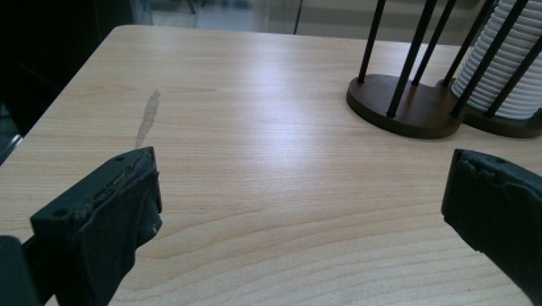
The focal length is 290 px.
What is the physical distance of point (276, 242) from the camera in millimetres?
147

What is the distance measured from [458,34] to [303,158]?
1.930 metres

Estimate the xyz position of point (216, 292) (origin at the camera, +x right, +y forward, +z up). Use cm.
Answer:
(-2.3, 12.4, -6.0)

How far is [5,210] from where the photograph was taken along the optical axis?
0.473 ft

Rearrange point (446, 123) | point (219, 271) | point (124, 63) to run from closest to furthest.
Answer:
1. point (219, 271)
2. point (446, 123)
3. point (124, 63)

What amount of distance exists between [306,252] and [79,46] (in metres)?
1.270

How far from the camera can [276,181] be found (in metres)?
0.182

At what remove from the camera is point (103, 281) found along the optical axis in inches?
2.47

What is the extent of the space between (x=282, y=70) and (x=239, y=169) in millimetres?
178

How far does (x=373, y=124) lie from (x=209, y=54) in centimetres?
20.7

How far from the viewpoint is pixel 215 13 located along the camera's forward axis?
114.37 inches

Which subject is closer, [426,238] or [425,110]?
[426,238]

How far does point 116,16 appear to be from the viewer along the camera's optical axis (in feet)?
3.730

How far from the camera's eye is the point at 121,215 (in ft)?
0.224

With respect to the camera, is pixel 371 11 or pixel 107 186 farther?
pixel 371 11

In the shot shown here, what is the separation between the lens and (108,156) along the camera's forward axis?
18.3 centimetres

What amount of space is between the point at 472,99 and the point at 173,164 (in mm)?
280

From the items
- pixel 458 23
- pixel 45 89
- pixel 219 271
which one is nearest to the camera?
pixel 219 271

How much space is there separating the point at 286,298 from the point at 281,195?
61mm

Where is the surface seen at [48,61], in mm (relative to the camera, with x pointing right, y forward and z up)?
(-844, 1078, 347)

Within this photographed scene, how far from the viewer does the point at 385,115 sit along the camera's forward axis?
244mm

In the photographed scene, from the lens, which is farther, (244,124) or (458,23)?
(458,23)

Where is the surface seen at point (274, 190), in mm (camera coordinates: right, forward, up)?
(2, 176, -23)
